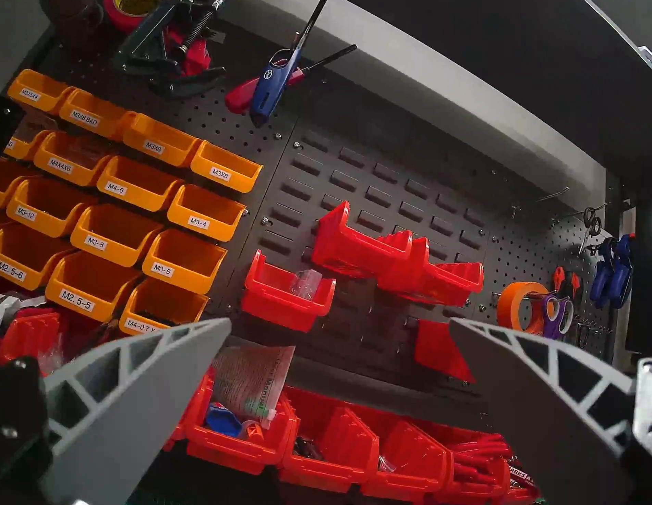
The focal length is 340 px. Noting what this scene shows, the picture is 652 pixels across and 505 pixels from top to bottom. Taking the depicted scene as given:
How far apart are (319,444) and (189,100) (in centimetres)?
59.0

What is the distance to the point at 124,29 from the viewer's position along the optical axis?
17.19 inches

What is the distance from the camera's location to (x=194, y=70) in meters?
0.46

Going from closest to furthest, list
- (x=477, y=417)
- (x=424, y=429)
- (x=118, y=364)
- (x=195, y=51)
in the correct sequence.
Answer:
(x=118, y=364)
(x=195, y=51)
(x=424, y=429)
(x=477, y=417)

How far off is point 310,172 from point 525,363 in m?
0.54

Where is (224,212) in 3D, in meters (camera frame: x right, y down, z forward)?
(-0.161, -0.061, 0.521)

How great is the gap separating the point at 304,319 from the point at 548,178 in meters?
0.91

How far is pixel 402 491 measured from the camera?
37.6 cm

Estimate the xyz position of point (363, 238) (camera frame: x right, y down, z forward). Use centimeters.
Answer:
(4.9, -1.7, 42.7)

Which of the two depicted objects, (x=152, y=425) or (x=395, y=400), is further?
(x=395, y=400)

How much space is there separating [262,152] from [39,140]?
13.18 inches

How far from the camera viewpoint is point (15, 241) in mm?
398

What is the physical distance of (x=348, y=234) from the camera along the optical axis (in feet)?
1.38

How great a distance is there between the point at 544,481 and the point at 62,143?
2.007 ft

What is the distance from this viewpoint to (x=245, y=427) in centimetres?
37.9

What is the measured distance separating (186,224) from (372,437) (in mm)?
355

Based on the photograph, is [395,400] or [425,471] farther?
[395,400]

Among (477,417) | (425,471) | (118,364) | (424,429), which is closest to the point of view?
(118,364)

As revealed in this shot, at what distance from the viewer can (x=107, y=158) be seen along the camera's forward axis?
0.43 meters

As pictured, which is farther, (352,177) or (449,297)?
(352,177)

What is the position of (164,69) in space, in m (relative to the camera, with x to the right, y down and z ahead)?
(-0.204, -0.227, 0.382)

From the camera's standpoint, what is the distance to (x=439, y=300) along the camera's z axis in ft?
1.56

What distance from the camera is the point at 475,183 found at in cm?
69.1
